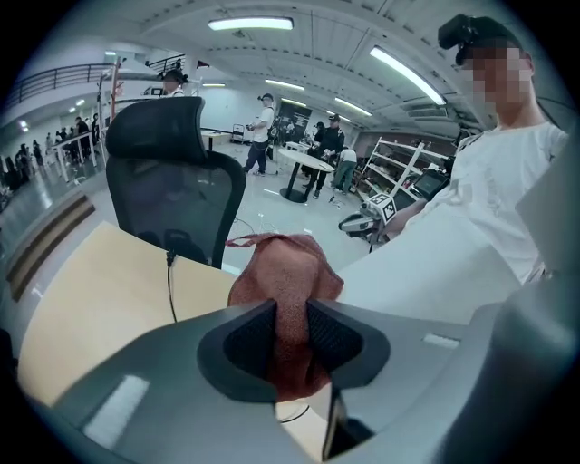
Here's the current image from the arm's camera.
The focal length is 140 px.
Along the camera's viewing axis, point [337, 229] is 2.1 metres out.
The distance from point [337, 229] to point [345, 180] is 2.2 metres.
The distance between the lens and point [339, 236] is 2.0 metres.
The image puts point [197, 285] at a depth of 0.3 metres.
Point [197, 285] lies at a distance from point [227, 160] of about 0.3 metres.
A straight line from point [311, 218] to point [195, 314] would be 2.0 metres long.
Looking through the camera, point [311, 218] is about 2.1 metres away.
